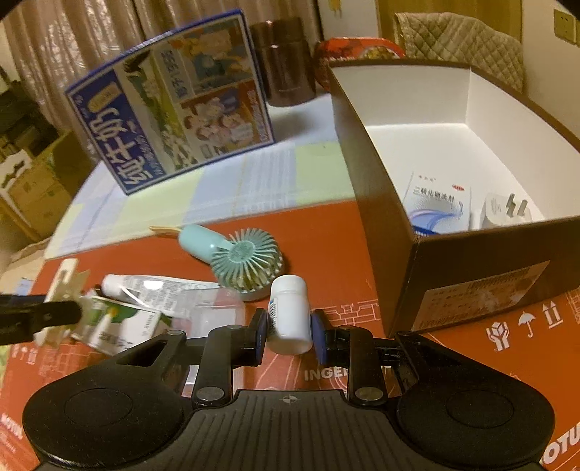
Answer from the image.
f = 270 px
what depth is the green-and-white carton @ (x=119, y=326) at
A: 0.121 m
B: 0.070 m
C: 0.041 m
D: 0.210 m
D
How far off is the brown box @ (x=467, y=275) from the white pill bottle @ (x=290, y=315)?
A: 0.195 m
B: 0.098 m
B
Need the closer of the medicine carton @ (x=440, y=201) and the white pill bottle @ (x=290, y=315) to the camera.
A: the white pill bottle
B: the medicine carton
A
Which of the white plug @ (x=504, y=213) and the brown box @ (x=467, y=275) is at the greater distance from the camera?
A: the brown box
B: the white plug
B
Please tell me whether the blue milk carton @ (x=174, y=105) or the red sheet @ (x=326, y=239) is farther from the camera.
A: the red sheet
B: the blue milk carton
B
